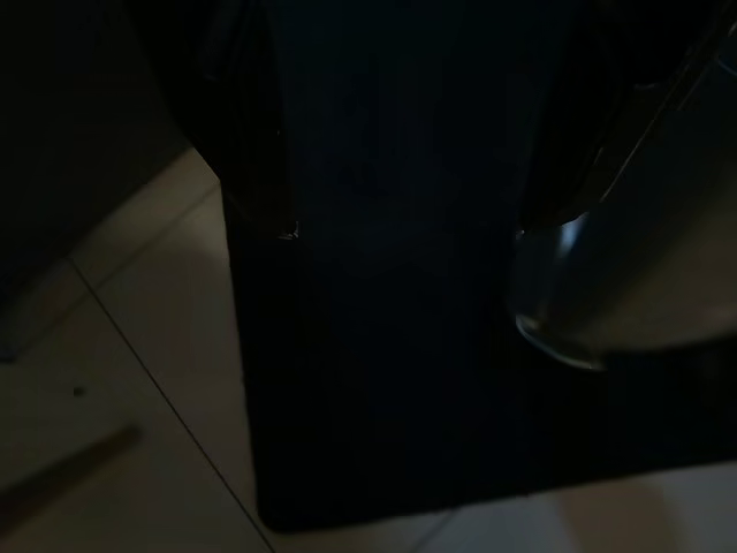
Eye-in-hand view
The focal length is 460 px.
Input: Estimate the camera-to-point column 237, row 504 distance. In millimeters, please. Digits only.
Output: 642
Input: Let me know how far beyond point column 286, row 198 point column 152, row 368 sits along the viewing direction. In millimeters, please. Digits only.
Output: 629
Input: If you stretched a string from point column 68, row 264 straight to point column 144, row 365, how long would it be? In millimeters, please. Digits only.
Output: 269
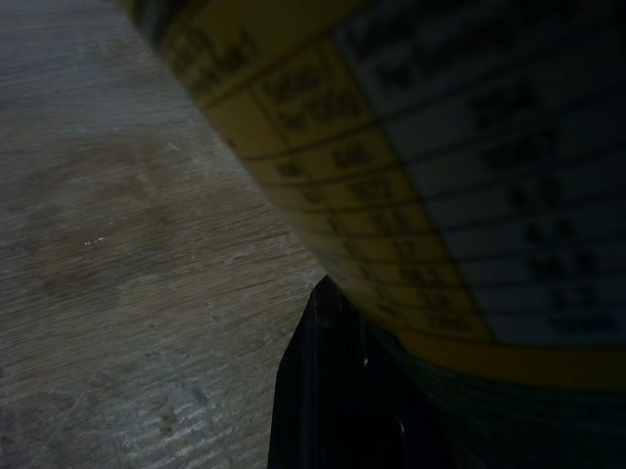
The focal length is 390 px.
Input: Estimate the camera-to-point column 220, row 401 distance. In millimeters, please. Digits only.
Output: 109
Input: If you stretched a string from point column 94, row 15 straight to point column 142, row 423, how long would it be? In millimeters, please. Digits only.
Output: 315
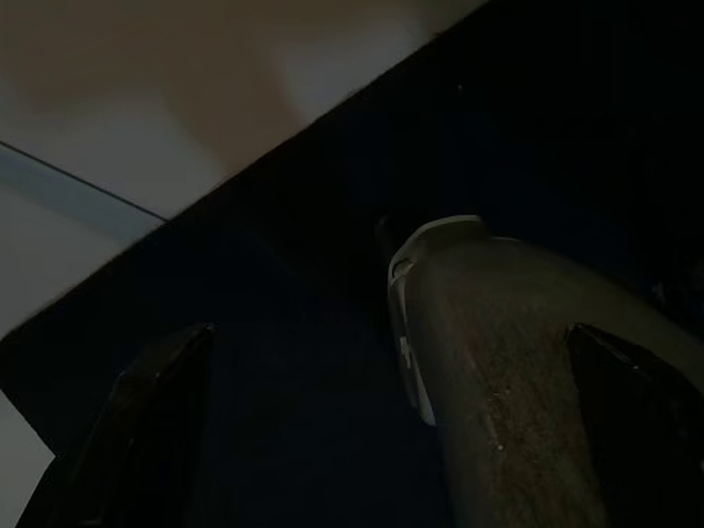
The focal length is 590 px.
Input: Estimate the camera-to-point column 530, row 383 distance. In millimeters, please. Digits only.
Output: 120
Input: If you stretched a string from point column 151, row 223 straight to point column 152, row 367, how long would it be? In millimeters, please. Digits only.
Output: 543
